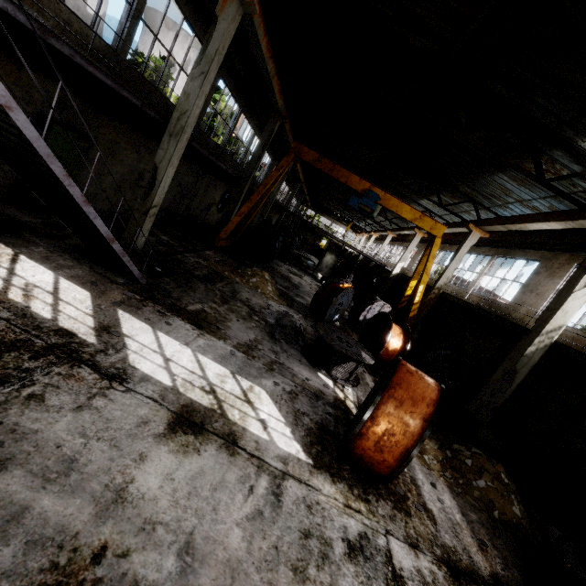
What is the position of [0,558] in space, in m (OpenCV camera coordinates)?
(-2.23, 2.02, 2.23)

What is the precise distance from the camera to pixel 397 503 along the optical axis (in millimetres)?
5078

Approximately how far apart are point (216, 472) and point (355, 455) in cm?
239

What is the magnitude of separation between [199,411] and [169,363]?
46.8 inches

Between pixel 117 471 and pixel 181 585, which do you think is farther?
pixel 117 471

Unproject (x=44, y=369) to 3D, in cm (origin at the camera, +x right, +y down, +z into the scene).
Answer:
(-330, 101, 389)

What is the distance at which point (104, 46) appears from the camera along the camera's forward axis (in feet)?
27.0

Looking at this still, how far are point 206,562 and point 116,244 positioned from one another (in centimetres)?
529

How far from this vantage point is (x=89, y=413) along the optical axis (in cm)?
365

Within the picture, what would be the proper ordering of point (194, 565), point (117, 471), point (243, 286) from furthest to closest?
1. point (243, 286)
2. point (117, 471)
3. point (194, 565)

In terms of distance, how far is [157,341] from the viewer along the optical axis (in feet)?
18.8

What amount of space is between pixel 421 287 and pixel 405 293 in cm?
181

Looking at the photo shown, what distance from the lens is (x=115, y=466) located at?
3.25 m

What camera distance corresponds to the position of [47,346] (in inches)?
167

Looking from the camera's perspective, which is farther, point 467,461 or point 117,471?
point 467,461

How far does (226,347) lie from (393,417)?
12.9 ft

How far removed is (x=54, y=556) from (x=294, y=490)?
2757mm

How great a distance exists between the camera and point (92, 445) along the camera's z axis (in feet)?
10.9

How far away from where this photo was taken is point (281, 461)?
4.56 m

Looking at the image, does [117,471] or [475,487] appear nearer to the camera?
[117,471]

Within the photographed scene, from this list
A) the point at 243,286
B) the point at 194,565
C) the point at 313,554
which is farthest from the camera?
the point at 243,286

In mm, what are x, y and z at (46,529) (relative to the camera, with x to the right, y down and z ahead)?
(-2110, 2024, 2506)

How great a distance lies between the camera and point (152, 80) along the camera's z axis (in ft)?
70.8
